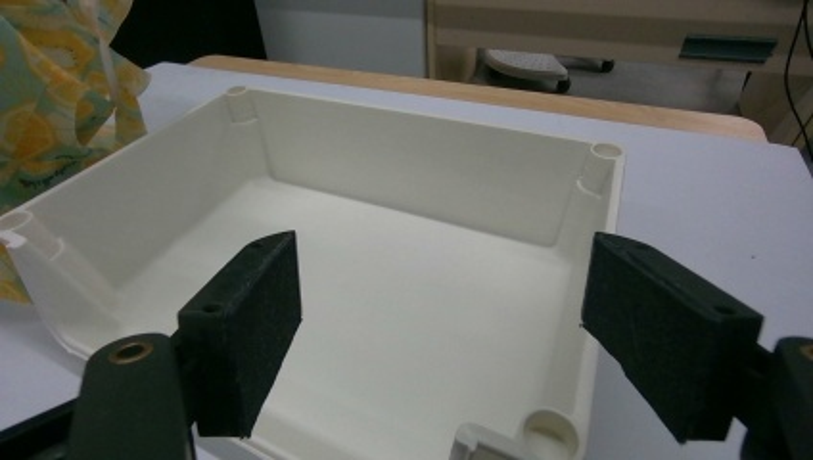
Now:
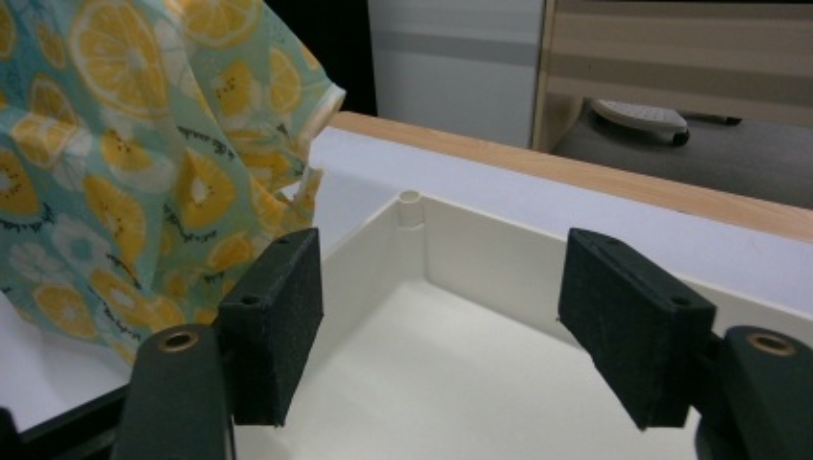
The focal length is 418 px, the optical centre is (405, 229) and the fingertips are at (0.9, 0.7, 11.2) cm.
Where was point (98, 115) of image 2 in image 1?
out of view
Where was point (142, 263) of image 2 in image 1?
out of view
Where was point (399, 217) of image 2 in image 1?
[230, 112]
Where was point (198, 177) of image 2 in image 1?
out of view
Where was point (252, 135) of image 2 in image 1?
[24, 2]
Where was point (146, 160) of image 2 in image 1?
out of view
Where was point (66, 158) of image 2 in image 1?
out of view
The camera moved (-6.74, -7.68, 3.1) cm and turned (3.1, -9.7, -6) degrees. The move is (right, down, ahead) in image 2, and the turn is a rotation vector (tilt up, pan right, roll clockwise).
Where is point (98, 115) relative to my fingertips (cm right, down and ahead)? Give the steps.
Match in image 1: out of view, so can't triangulate
Depth by eye: about 19.1 cm
Right of the camera: about -14.2 cm
Down from the camera: about -5.3 cm
Offset = (right, down, depth) - fingertips = (-14.2, -5.3, 19.1) - (0.9, 0.7, 11.2) = (-15.1, -6.0, 7.9) cm
Between the fingers? no
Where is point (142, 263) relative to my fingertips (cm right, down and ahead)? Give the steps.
Match in image 1: out of view, so can't triangulate
Depth by eye: about 20.7 cm
Right of the camera = (x - centre x) * depth / focal length = (142 - 405) * 20.7 / 418 = -13.0 cm
Down from the camera = (y - centre y) * depth / focal length = (263 - 229) * 20.7 / 418 = 1.7 cm
Offset = (right, down, depth) - fingertips = (-13.0, 1.7, 20.7) - (0.9, 0.7, 11.2) = (-13.9, 1.0, 9.5) cm
Between the fingers? no
